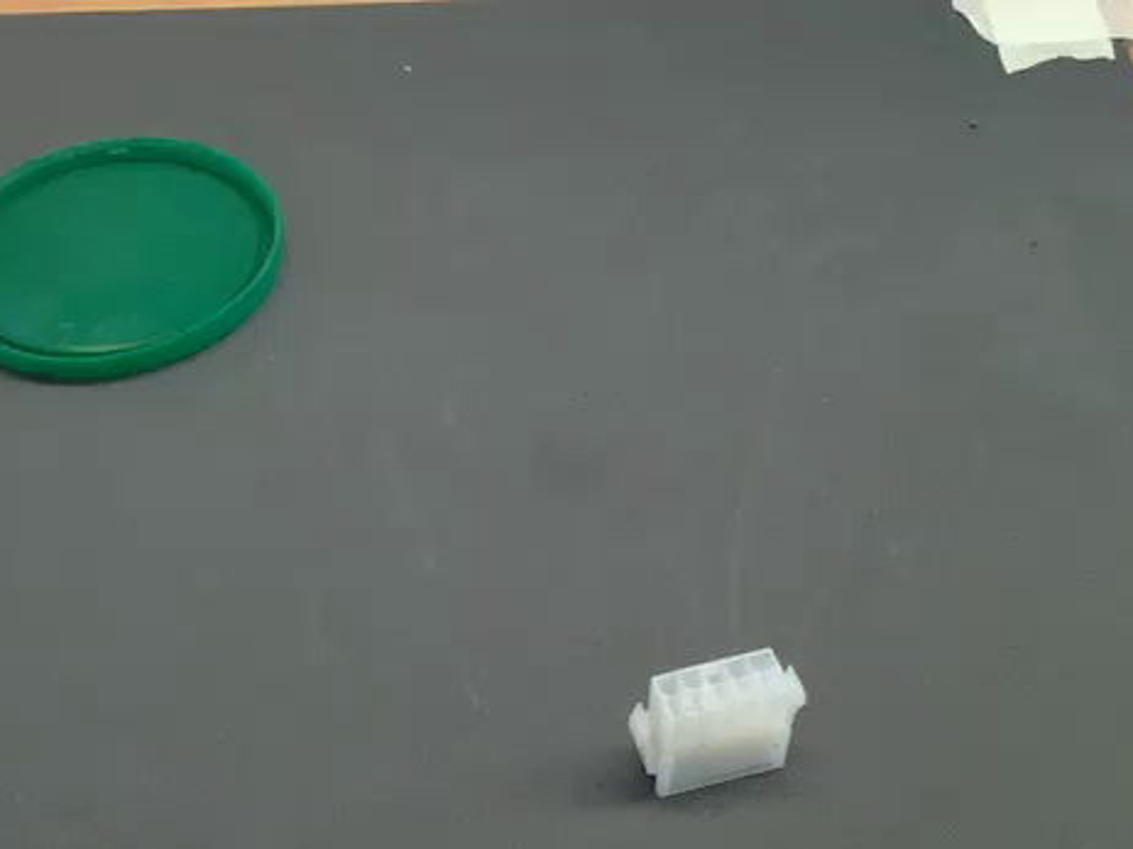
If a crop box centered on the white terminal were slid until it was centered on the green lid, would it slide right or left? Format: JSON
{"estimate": "left"}
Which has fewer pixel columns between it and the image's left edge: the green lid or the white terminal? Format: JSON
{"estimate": "the green lid"}
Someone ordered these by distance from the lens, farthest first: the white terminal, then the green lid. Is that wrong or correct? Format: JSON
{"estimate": "wrong"}
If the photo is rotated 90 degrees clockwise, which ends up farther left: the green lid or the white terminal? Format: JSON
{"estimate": "the white terminal"}
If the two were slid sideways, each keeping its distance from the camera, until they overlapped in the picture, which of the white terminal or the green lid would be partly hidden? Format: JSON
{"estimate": "the green lid"}
